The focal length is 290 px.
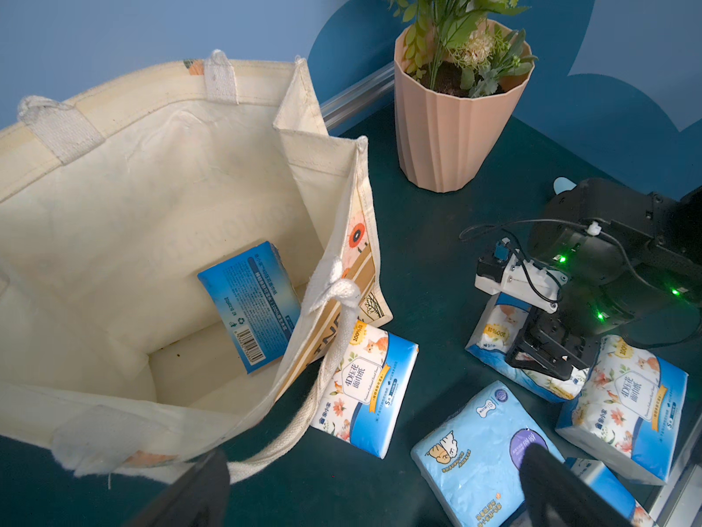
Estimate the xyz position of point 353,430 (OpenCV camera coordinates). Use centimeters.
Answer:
(0.4, 16.9, 31.1)

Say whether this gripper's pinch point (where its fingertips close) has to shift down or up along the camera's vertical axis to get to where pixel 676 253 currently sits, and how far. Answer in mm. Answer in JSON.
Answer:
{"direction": "up", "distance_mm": 61}

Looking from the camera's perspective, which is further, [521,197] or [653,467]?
[521,197]

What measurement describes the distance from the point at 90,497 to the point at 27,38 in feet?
1.50

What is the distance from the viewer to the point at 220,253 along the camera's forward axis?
0.39 m

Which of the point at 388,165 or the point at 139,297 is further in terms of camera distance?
the point at 388,165

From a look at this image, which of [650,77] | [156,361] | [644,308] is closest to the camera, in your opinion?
[644,308]

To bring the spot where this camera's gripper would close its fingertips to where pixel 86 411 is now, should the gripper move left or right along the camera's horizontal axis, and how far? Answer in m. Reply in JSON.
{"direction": "left", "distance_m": 0.149}

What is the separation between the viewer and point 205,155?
0.33 metres

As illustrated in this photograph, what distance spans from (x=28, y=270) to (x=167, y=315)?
155mm

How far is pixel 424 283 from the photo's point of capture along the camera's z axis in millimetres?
461

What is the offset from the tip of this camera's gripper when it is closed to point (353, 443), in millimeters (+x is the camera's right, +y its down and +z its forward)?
(-3, 126, 216)

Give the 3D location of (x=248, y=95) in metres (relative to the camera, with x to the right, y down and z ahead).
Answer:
(-0.087, -0.136, 0.271)

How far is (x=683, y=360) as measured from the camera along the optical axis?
1.272ft

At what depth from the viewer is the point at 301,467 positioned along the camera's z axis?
358 millimetres

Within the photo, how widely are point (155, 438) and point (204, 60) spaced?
0.27 meters

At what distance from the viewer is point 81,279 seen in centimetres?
29.3

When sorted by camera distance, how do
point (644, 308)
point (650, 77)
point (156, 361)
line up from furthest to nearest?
point (650, 77)
point (156, 361)
point (644, 308)

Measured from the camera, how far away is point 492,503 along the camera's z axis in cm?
28.2

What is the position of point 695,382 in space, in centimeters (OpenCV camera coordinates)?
(48.9, 15.7, 37.3)

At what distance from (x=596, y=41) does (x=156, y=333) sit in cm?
83.3

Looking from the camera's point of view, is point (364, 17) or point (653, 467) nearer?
point (653, 467)

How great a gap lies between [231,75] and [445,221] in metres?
0.38

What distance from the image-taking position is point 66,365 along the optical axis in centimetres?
25.7

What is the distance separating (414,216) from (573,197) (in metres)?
0.30

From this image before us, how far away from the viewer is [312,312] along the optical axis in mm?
179

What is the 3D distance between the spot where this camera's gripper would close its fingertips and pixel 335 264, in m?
0.10
